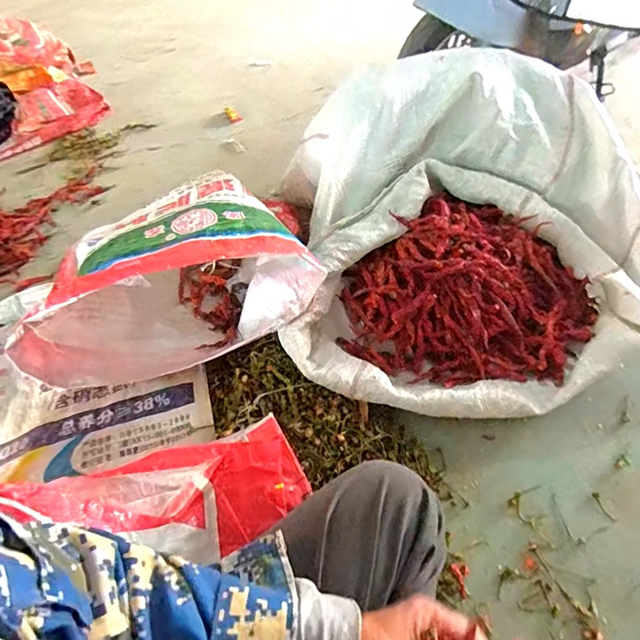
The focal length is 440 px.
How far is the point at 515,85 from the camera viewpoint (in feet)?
2.619

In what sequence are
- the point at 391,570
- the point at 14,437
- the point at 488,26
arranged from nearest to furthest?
the point at 391,570
the point at 14,437
the point at 488,26

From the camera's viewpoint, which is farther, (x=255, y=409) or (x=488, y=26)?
(x=488, y=26)

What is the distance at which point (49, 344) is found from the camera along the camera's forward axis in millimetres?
709

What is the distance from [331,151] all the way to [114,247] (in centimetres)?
41.1

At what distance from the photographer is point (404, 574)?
418 mm

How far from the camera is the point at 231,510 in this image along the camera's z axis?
0.559 metres

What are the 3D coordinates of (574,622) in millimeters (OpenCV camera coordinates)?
(287, 340, 495)

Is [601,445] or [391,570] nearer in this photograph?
[391,570]

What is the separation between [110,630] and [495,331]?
59.6 cm

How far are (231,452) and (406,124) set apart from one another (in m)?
0.643

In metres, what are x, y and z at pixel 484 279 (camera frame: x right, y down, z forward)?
(0.259, -0.063, 0.681)

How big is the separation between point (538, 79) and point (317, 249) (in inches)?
20.89

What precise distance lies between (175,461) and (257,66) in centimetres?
201.0

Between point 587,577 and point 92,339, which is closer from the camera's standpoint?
point 587,577

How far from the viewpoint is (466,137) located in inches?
31.58

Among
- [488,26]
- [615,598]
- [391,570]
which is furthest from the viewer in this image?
[488,26]

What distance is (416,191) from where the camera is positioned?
0.771 meters

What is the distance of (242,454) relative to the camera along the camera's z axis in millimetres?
556

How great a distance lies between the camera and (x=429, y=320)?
69.5 cm

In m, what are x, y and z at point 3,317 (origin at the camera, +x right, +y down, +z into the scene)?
(-0.635, -0.007, 0.902)

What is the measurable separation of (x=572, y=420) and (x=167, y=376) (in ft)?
2.012

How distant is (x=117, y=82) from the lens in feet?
6.486
